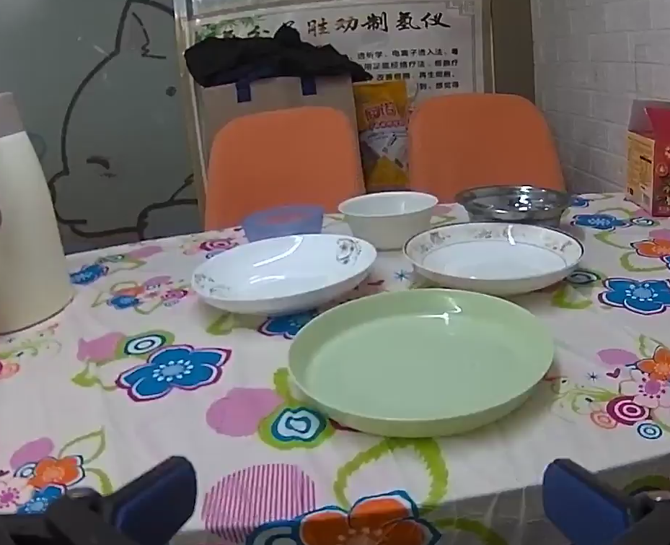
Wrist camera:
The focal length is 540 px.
Of the white bowl at (388, 218) and the cream jug at (1, 220), which sits deeper in the scene? Tell me briefly.
The white bowl is deeper.
Say whether the glossy white plate at (285, 273) is located less than 200 mm from the camera that shot this.
nope
Distance from camera: which is greater, the gold-rimmed plate at (495, 257) or the surface at (564, 433)? Tell me briefly.
The gold-rimmed plate at (495, 257) is further.
From the camera, how far is the green plate at (421, 361)? Tell me briefly.
That's 375 mm.
